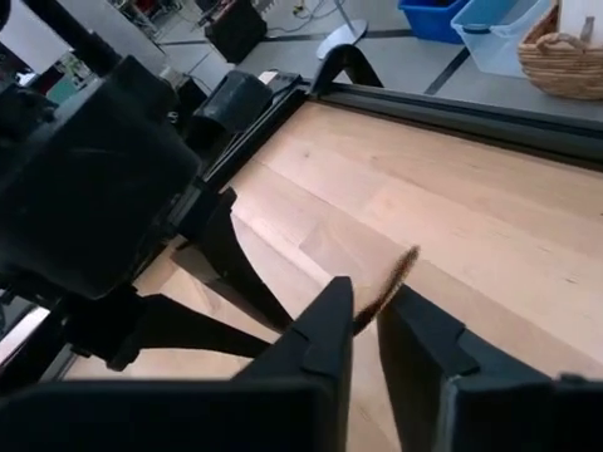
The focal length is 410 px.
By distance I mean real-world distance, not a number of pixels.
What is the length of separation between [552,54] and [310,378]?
1.49 metres

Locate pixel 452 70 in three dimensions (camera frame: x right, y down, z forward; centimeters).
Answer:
(68.6, -70.3, 180.5)

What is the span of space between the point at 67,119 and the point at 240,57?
4011 millimetres

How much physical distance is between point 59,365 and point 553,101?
155.2 cm

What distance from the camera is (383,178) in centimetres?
33.9

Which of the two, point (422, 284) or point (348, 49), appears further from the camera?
point (348, 49)

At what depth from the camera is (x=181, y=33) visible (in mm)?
4298

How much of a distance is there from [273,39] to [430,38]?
79.32 inches

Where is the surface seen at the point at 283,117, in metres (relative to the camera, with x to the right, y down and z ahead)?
(-0.022, -0.136, 0.514)

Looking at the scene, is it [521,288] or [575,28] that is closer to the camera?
[521,288]

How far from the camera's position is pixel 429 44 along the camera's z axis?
81.27 inches

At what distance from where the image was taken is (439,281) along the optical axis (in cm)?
24.9

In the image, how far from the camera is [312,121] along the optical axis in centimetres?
47.5

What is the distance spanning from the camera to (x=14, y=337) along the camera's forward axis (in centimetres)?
59.2

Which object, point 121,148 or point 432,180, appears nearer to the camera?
point 121,148

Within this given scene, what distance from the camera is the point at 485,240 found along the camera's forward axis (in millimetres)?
246

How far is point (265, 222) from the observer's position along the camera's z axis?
407mm
